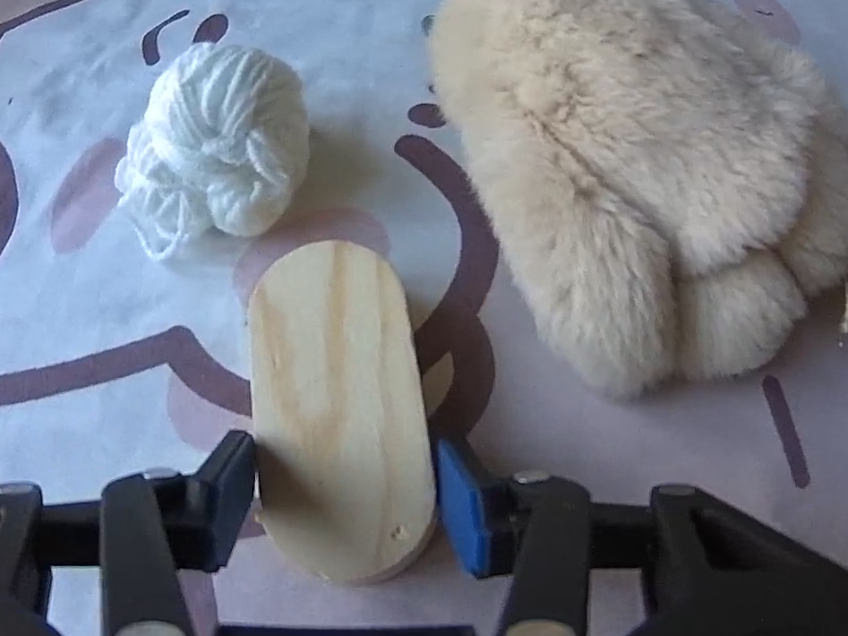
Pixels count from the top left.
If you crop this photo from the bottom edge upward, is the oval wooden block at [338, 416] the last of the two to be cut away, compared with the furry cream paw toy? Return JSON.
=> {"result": "no"}
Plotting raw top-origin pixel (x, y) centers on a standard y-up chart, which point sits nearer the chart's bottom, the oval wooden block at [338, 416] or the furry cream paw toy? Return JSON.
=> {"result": "the furry cream paw toy"}
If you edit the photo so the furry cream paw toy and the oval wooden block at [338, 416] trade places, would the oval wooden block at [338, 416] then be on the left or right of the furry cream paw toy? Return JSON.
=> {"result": "right"}
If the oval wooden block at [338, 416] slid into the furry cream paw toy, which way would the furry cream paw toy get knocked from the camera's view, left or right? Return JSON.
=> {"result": "right"}
